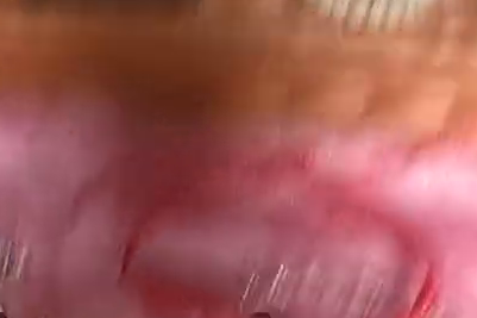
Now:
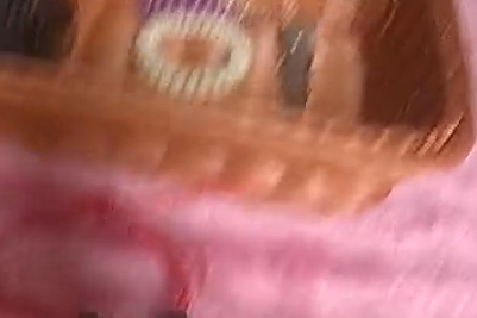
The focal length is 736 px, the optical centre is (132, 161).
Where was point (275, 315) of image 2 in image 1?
out of view
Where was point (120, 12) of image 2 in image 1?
out of view
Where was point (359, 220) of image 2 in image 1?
out of view
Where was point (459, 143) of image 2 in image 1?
out of view
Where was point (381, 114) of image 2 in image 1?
out of view
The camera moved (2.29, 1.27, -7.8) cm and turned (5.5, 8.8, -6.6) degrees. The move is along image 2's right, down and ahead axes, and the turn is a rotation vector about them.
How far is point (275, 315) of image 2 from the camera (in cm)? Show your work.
In image 1: out of view, so can't triangulate
Depth by eye ≈ 25.5 cm
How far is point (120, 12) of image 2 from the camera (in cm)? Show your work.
In image 1: out of view, so can't triangulate
Depth by eye ≈ 38.1 cm
